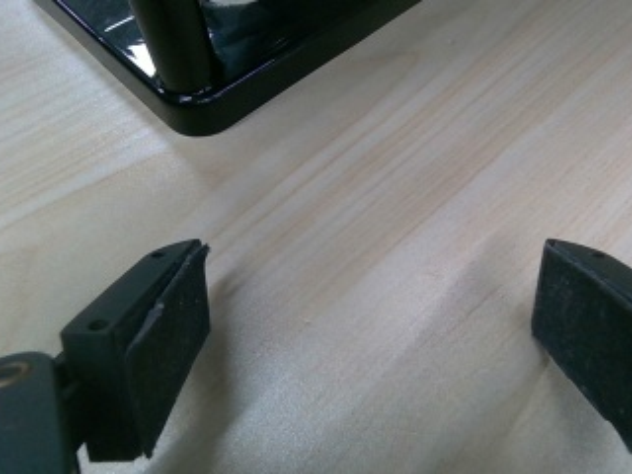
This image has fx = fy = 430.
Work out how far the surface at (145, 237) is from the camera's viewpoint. roughly 5 inches
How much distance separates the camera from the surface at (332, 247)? roughly 4 inches
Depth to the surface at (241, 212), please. roughly 5 inches
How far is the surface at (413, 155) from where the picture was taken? roughly 5 inches
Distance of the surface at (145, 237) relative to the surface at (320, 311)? roughly 2 inches
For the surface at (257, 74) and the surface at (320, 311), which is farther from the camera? the surface at (257, 74)
